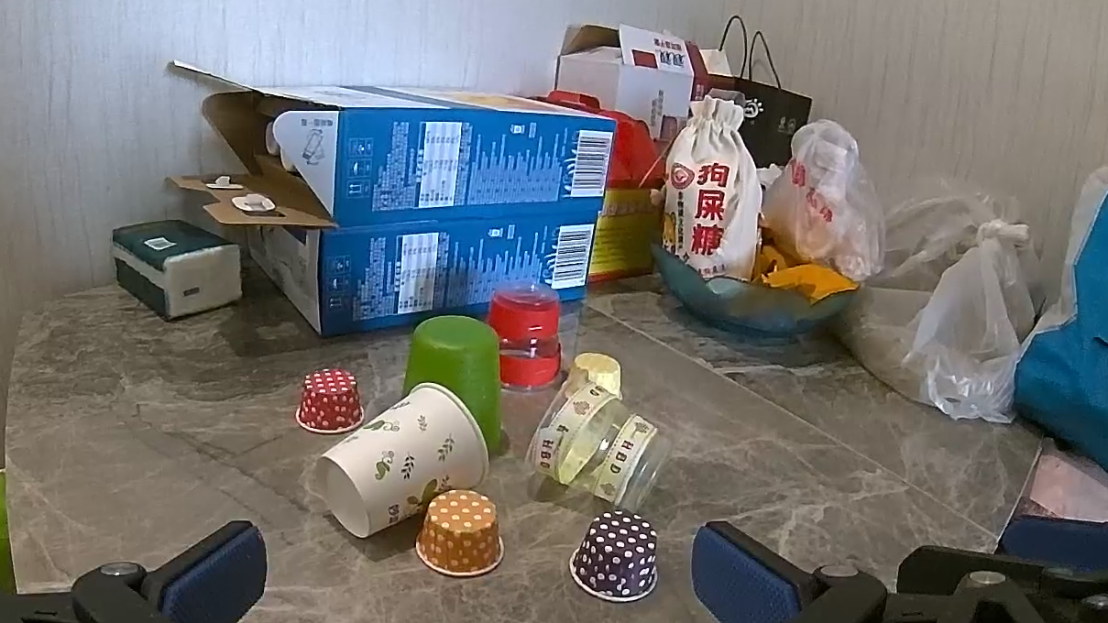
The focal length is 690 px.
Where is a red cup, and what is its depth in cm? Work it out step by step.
Position in the image: (524, 331)
Opposite edges: (522, 286), (527, 389)
Apparent size = sqrt((527 - 522)^2 + (389 - 286)^2) = 103 px
True size ≈ 8.3 cm
Distance from the camera = focal length * true size / apparent size = 690 * 8.3 / 103 = 55.6 cm
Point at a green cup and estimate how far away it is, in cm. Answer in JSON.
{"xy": [455, 368], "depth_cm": 42.4}
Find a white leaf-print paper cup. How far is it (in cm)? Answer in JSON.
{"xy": [400, 470], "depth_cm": 35.8}
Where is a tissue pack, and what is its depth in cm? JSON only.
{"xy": [174, 267], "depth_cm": 58.4}
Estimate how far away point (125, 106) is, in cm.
61.5
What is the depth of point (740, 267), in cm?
64.8
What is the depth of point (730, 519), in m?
0.414
